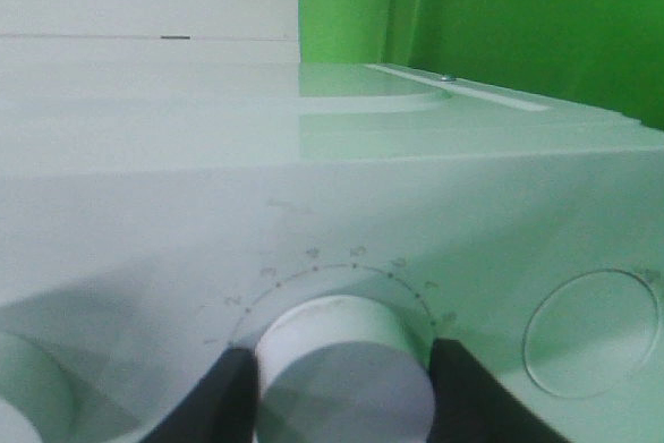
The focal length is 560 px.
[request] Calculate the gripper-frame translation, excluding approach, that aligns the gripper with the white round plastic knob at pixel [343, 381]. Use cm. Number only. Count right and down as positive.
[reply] [0.2, -1.0]
